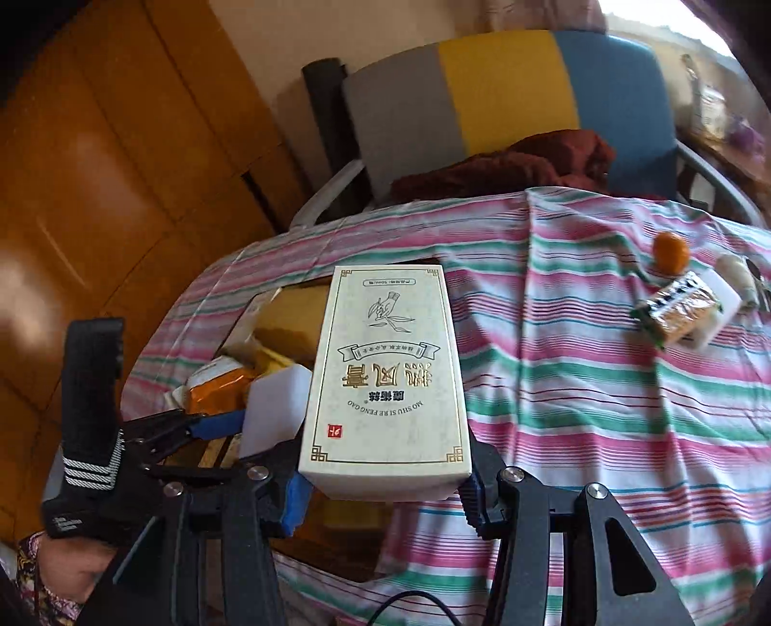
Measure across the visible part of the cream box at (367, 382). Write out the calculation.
Real span ≈ 4.8 cm
Edge pixels: (311, 384), (461, 381)
Span in the image = sqrt((461 - 311)^2 + (384 - 381)^2) = 150 px
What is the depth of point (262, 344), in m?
0.307
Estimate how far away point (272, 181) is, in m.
1.130
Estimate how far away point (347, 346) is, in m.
0.102
